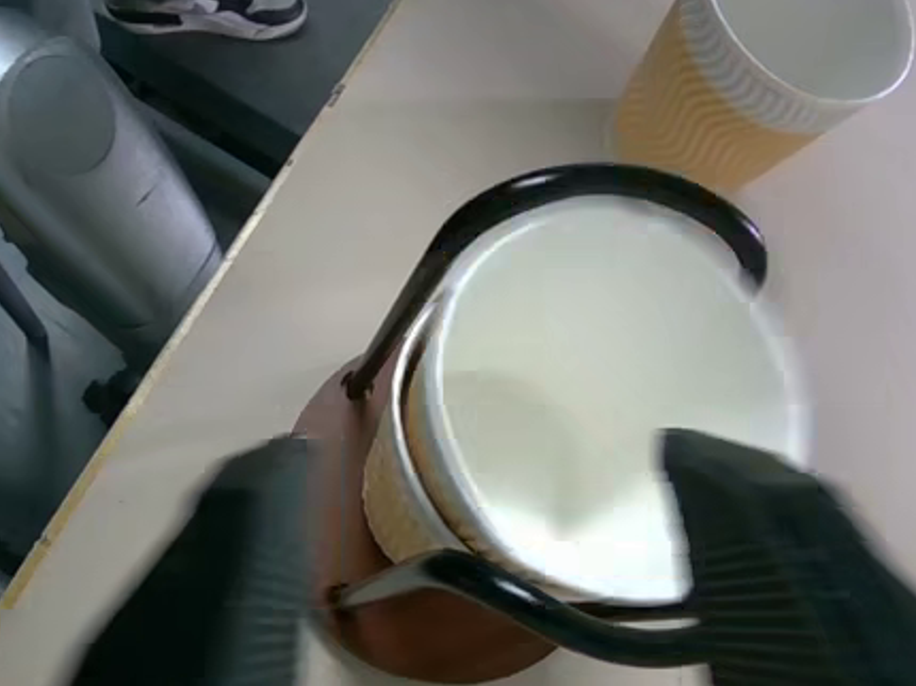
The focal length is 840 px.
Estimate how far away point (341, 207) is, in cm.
28.1
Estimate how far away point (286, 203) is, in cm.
27.7
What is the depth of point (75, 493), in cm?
23.6
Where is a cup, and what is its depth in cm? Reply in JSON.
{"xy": [784, 35], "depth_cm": 27.6}
